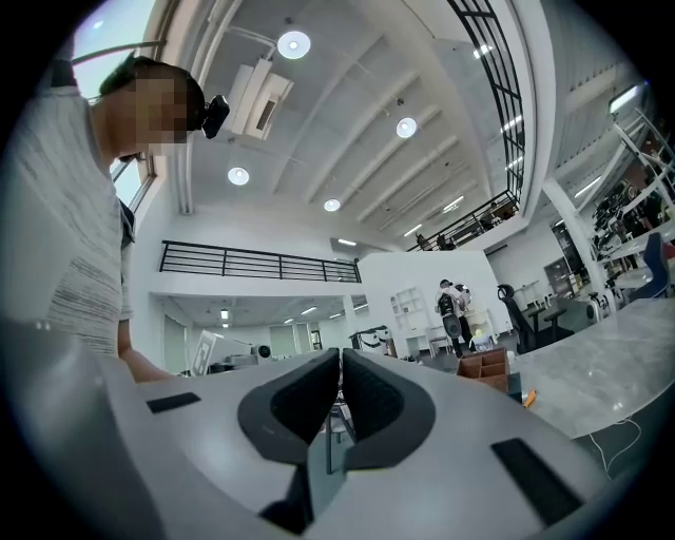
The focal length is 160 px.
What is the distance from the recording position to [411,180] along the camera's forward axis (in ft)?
17.51

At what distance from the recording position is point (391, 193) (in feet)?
18.93

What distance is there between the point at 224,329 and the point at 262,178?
5058mm

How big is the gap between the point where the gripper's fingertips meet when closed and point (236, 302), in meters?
4.37

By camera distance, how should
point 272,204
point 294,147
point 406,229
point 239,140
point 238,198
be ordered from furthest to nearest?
1. point 406,229
2. point 272,204
3. point 238,198
4. point 294,147
5. point 239,140

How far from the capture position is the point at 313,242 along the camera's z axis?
5286 mm

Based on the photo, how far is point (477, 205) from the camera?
15.467 feet

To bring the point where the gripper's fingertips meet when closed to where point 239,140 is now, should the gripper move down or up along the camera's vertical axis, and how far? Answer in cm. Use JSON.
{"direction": "up", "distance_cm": 331.4}

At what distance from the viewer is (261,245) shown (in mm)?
4129

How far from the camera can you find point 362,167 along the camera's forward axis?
4.79m

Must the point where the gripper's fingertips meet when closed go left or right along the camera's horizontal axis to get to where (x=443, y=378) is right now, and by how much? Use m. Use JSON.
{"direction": "right", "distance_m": 0.055}

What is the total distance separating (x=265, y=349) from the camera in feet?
0.65

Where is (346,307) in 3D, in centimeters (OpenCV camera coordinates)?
(18.3, 116.7, 513.0)

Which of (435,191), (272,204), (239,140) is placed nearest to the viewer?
(239,140)

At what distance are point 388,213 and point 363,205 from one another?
4.355 feet

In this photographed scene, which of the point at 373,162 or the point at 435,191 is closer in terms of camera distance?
the point at 373,162

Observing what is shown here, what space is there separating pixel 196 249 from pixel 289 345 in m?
4.26

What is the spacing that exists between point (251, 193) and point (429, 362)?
6.88 metres

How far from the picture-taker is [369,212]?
664.8cm

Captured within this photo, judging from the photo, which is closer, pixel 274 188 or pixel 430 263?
pixel 430 263

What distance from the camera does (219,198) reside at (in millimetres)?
3787

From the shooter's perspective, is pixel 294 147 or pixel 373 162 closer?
pixel 294 147

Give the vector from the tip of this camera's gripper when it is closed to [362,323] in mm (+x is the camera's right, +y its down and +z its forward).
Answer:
(790, 1830, 5532)

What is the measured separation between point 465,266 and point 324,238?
444.1 cm

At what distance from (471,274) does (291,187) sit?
5974mm

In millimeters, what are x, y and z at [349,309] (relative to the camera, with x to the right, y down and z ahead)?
(285, 1231, 5103)

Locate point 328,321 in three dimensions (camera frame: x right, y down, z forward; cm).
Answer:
(-47.7, 190.6, 598.0)
